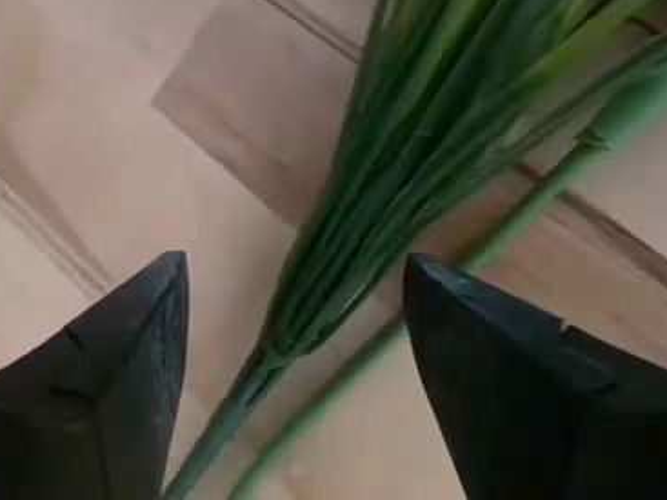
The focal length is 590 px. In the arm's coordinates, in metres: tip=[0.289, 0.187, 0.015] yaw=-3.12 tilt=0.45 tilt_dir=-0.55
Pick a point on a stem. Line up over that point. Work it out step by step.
Stem: pixel (587, 153)
Where the gripper would land: (321, 259)
Gap right in the image ~ 0.048 m
Gap up in the image ~ 0.022 m
Image right, in the arm's axes = (cos(yaw), sin(yaw)) = (cos(-3.12), sin(-3.12)) = (-1.000, -0.022)
Image up, in the arm's axes = (-sin(yaw), cos(yaw)) = (0.022, -1.000)
Move = gap right * image right + gap up * image up = 0.048 * (-1.000, -0.022) + 0.022 * (0.022, -1.000) = (-0.048, -0.023) m
Target = tip + move = (0.289, 0.187) + (-0.048, -0.023) = (0.241, 0.164) m
Distance to move = sqrt((-0.048)**2 + (-0.023)**2) = 0.053 m
Lined up before the move (within 0.02 m)? 0.053 >= 0.02, so no
